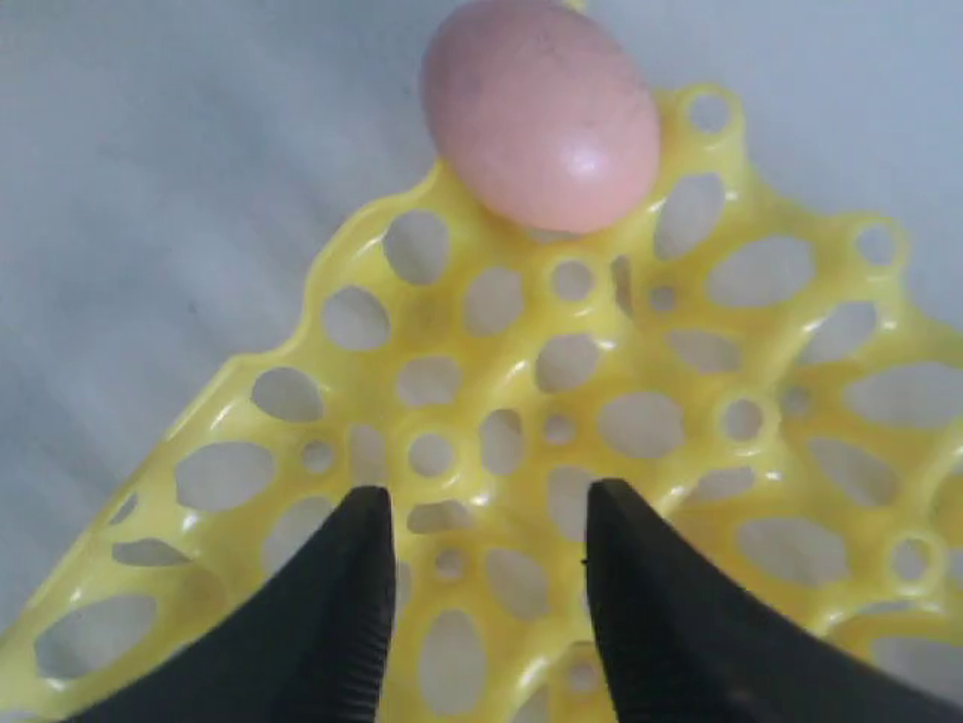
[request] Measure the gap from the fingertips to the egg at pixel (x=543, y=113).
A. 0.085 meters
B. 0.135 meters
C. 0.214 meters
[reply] A
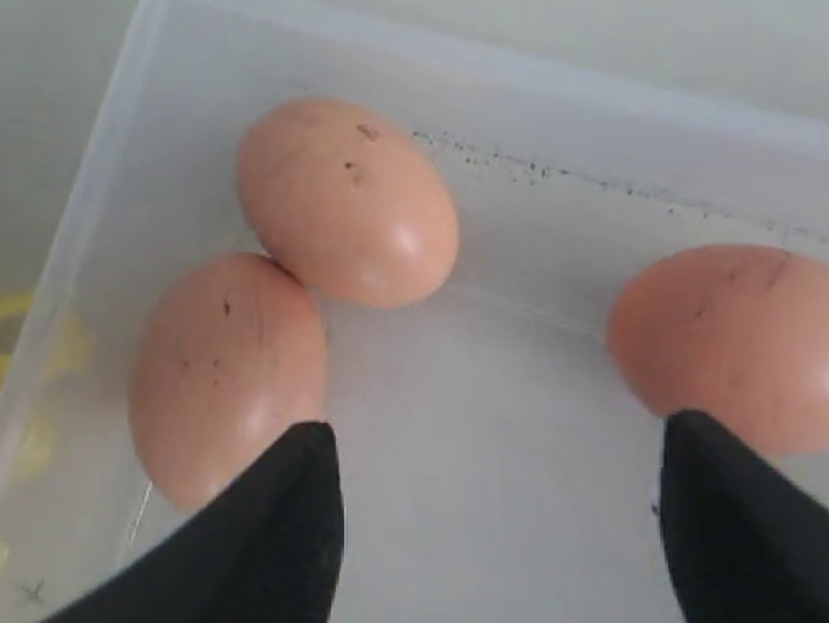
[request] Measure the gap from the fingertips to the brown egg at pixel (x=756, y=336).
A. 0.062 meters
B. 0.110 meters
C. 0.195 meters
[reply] A
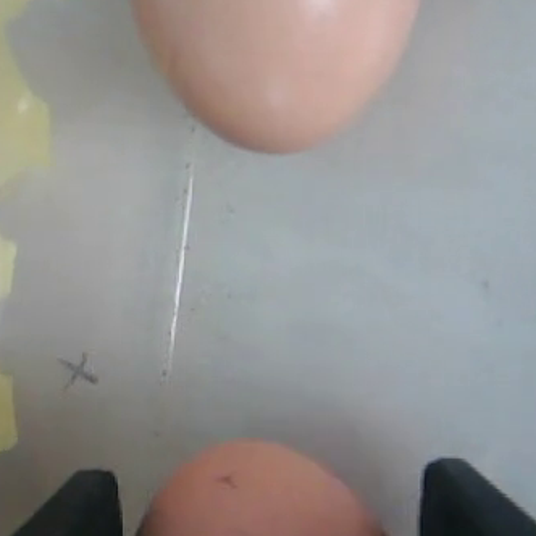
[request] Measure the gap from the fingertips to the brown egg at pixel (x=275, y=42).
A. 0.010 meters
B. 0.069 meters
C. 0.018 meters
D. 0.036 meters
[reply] B
